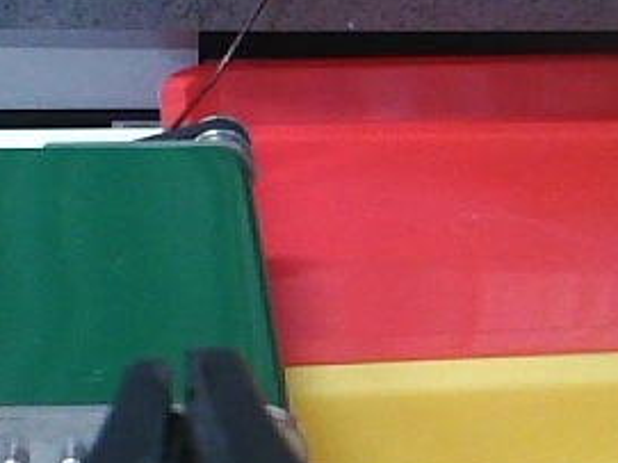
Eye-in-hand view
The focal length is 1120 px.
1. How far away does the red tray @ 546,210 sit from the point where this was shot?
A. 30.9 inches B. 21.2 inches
B.
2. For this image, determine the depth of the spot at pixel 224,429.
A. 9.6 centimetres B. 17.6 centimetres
A.
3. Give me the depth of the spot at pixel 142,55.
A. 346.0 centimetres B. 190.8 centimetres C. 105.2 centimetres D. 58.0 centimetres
D.
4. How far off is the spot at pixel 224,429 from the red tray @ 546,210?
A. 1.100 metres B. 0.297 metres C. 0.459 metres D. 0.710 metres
C.
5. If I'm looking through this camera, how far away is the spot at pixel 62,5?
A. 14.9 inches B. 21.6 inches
B.
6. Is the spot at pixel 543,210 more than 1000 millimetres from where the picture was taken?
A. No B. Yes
A.
